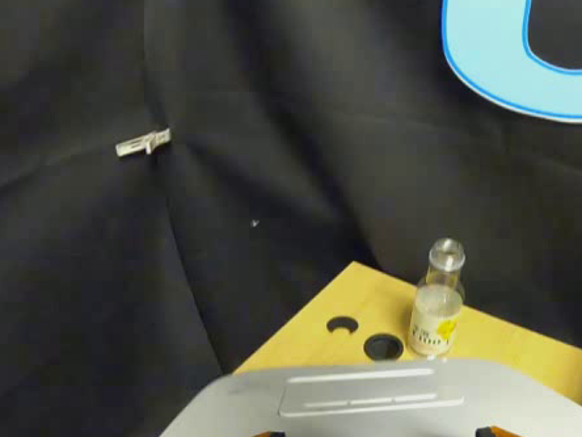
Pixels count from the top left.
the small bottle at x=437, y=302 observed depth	452 millimeters
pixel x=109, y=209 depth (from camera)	730 millimeters
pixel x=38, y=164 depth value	608 millimeters
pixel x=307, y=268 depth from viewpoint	817 millimeters
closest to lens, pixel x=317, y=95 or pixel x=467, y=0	pixel x=467, y=0
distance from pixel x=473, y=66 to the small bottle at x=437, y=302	341 millimeters
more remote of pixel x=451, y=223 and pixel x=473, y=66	pixel x=451, y=223
